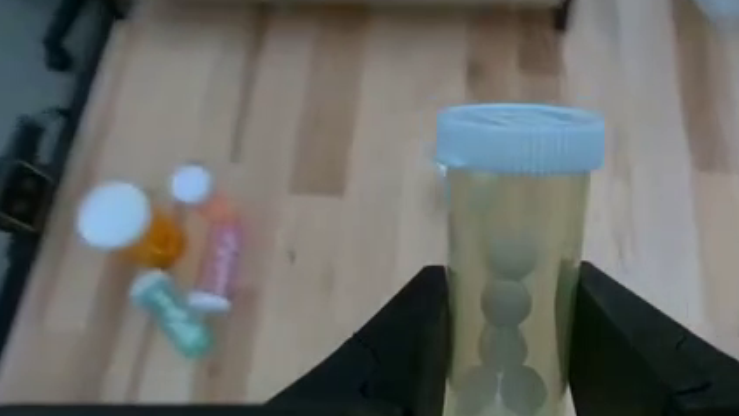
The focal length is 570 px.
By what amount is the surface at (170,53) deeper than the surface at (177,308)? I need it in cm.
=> Around 10.2 cm deeper.
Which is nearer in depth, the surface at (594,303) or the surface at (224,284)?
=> Looks like the surface at (594,303).
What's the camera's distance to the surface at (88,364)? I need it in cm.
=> Depth: 42.7 cm.
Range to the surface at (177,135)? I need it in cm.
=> Roughly 48.8 cm.
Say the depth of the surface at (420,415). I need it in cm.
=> Depth: 6.9 cm.
